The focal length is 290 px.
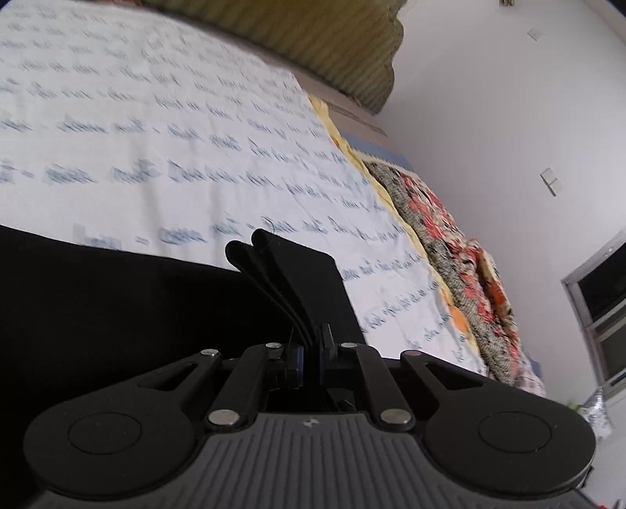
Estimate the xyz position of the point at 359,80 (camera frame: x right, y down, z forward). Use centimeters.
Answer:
(29.5, -109.1, 153.1)

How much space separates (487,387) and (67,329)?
19.4cm

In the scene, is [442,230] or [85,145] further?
[442,230]

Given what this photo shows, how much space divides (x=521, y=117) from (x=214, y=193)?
2.048 meters

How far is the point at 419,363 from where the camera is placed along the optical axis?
0.278 ft

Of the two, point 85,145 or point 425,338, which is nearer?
point 85,145

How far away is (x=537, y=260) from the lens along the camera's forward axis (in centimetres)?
145.9

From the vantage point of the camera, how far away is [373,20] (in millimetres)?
1096

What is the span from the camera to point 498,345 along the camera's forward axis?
2.321 ft

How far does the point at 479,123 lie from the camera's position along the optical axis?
1564 millimetres

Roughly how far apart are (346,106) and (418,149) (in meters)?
0.760

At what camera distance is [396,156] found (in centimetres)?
140.2

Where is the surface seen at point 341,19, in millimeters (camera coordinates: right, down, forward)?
(144, -1127, 1026)

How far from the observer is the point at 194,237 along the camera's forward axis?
0.755 ft

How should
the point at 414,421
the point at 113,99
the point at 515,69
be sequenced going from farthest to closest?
the point at 515,69, the point at 113,99, the point at 414,421

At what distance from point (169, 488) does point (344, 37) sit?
1.608 meters

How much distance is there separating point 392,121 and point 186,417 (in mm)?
2230

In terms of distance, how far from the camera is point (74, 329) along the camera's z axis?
0.121m

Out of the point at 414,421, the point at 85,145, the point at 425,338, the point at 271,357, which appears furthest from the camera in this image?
the point at 425,338

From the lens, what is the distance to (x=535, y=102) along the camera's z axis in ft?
4.254

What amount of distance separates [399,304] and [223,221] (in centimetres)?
28.7

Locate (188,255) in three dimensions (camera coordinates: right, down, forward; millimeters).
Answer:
(-97, -3, 217)

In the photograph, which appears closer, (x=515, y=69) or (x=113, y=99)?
(x=113, y=99)
